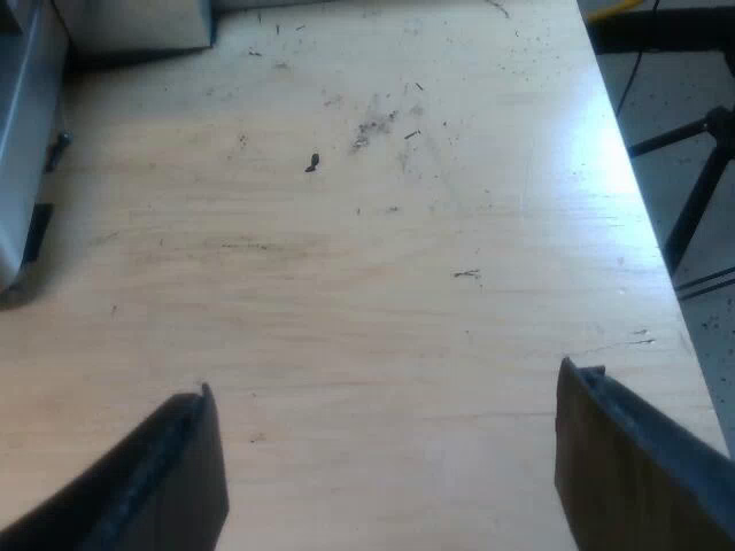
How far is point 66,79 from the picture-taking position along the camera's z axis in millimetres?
413

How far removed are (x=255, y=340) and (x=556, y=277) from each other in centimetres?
14.0

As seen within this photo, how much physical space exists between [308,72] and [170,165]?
0.318ft

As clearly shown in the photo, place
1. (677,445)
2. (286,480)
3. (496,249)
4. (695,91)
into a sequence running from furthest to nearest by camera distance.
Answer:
1. (695,91)
2. (496,249)
3. (286,480)
4. (677,445)

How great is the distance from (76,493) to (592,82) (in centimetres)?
37.1

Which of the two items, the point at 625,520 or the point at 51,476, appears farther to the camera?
the point at 51,476

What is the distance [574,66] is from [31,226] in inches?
11.91

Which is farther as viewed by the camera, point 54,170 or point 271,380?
point 54,170

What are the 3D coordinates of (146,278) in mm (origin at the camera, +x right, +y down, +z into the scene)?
(-110, -5, 336)

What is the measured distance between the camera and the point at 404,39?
1.367ft

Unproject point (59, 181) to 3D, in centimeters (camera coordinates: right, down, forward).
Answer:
(-16.7, -5.6, 37.1)

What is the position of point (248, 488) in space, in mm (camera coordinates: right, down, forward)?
(-51, 80, 279)

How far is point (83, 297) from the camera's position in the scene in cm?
33.2

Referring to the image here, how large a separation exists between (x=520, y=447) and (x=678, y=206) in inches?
48.89

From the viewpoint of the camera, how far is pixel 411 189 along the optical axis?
35.6 centimetres

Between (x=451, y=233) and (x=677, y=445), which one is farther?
(x=451, y=233)

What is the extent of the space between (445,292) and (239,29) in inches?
8.78

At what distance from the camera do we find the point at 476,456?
280mm

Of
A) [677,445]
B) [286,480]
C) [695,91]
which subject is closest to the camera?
[677,445]

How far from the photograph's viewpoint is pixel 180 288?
1.089 ft

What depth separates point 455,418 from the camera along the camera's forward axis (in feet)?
0.950

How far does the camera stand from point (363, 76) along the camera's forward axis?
40.2 centimetres

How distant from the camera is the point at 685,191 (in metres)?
1.400
